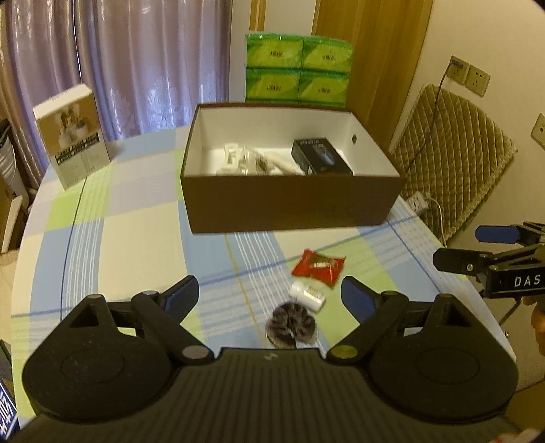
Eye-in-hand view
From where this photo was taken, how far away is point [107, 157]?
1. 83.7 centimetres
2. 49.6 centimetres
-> 2
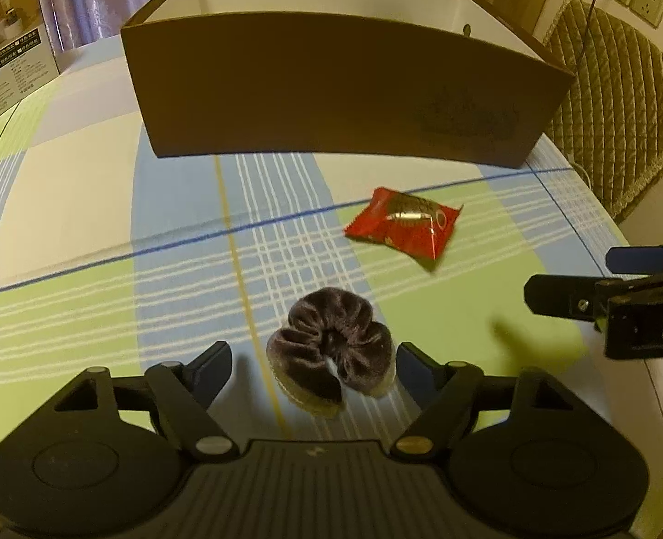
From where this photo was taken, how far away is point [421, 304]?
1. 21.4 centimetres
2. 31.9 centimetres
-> 1
